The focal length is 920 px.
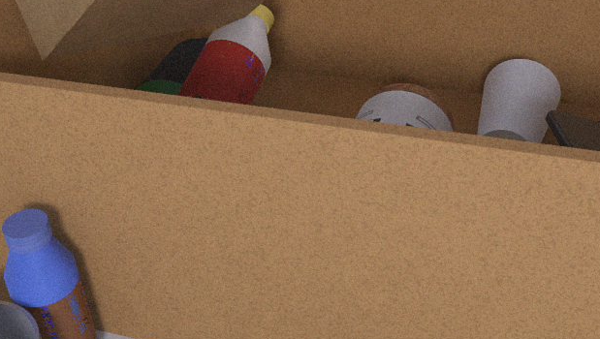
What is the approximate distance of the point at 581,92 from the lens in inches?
34.72

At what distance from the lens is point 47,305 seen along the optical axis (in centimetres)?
61.3

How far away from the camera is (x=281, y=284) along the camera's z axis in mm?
598

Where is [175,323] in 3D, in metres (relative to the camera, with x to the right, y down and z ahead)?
(-0.089, 0.111, 0.661)

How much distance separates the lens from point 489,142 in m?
0.484

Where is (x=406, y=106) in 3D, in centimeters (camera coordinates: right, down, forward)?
(8.8, -5.2, 75.5)

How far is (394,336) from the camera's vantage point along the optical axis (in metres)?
0.591

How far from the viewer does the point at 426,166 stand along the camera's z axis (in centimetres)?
50.1

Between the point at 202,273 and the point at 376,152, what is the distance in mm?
174

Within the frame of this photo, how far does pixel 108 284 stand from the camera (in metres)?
0.661

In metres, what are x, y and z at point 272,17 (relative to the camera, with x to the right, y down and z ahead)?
(-0.024, -0.136, 0.817)

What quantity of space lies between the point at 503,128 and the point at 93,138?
0.355 m

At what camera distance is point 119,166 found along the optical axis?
0.583 metres

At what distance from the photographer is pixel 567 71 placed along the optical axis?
0.873 metres
